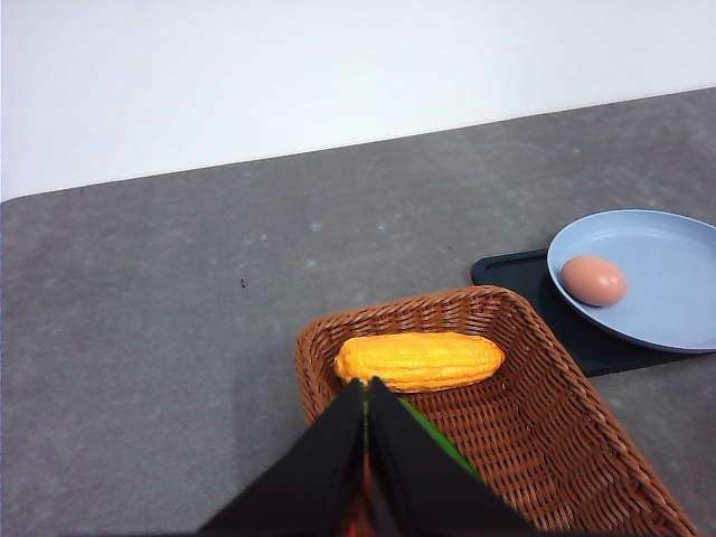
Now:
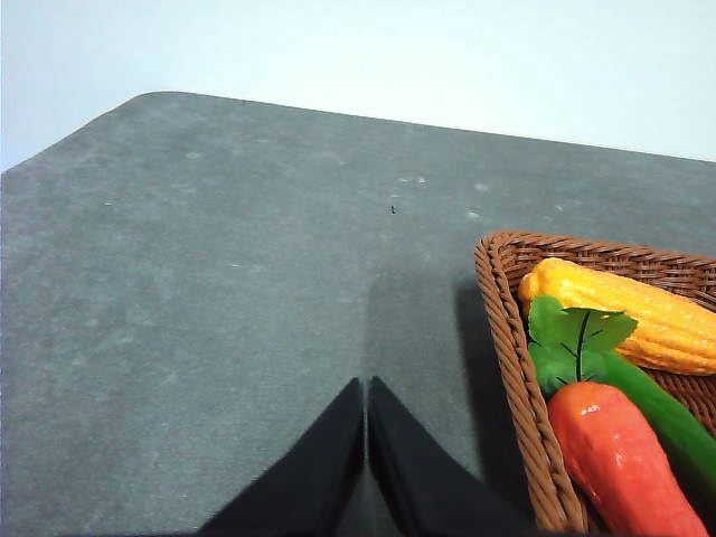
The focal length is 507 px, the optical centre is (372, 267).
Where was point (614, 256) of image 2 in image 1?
[400, 313]
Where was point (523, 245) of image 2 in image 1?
[332, 328]
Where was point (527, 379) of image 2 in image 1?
hidden
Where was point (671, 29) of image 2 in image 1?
[442, 24]
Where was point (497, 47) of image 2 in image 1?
[298, 79]
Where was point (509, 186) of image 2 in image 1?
[340, 216]
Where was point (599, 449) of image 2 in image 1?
hidden
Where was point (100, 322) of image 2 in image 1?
[21, 505]
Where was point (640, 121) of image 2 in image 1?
[442, 104]
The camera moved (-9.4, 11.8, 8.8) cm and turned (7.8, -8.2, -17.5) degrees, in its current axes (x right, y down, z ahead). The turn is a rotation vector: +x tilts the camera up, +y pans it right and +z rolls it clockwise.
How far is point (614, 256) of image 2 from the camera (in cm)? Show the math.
In image 1: (400, 313)
Lens distortion: small
With the camera's turn undone = (400, 313) rotated by (-7.8, 8.2, 17.5) degrees = (448, 402)
Parallax in x = 448 − 614 = -166 px
Pixels from centre = 448 − 372 = 76 px
Depth = (focal length × move right − pixels from centre × move ahead) / parallax = (507 × (-9.4) − 76 × 8.8) / (-166) = (-4765.8 − 668.8) / (-166) = -5434.6 / (-166) = 32.7 cm
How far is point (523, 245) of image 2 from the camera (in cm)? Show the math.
In image 1: (332, 328)
Lens distortion: small
With the camera's turn undone = (332, 328) rotated by (-7.8, 8.2, 17.5) degrees = (376, 394)
Parallax in y = 394 − 245 = 149 px
Pixels from centre = 394 − 267 = 127 px
Depth = (focal length × move down − pixels from centre × move ahead) / parallax = (507 × 11.8 − 127 × 8.8) / 149 = (5982.6 − 1117.6) / 149 = 4865 / 149 = 32.7 cm
